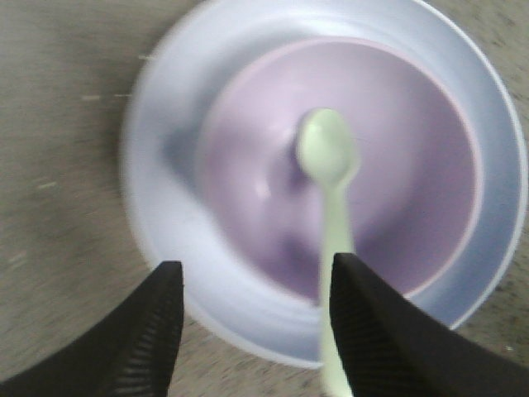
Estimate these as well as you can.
What about the spoon, within 30 cm of the jaw tips? Answer yes or no.

Yes.

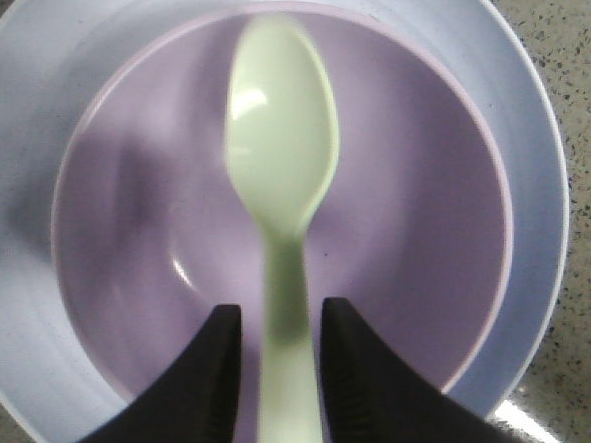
What about the spoon, within 3 cm of the jaw tips? Answer yes or no.

No.

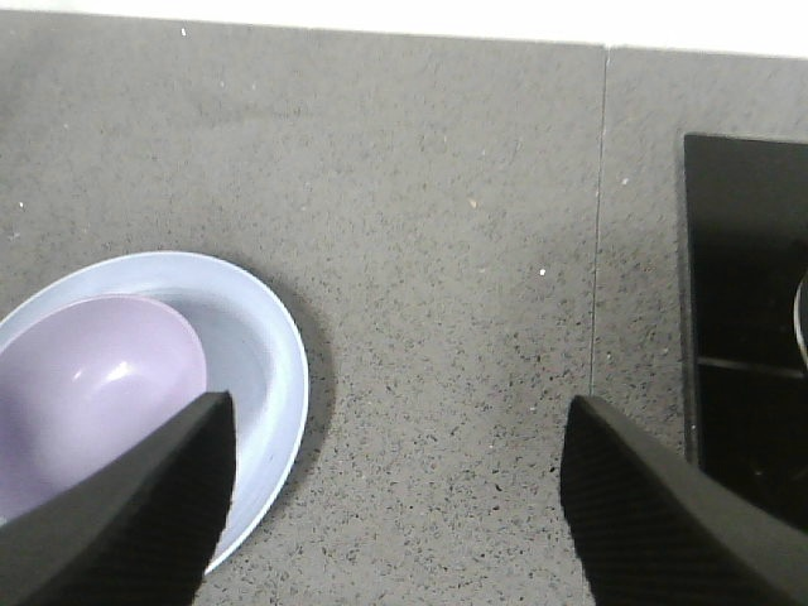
What about the bowl at x=107, y=366, within 20 cm of the jaw tips? Answer yes or no.

No.

